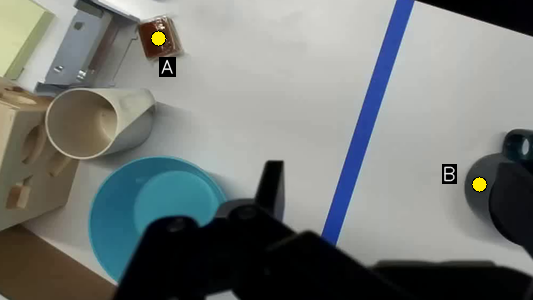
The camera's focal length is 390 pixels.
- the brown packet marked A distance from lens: 537 mm
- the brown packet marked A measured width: 52 mm
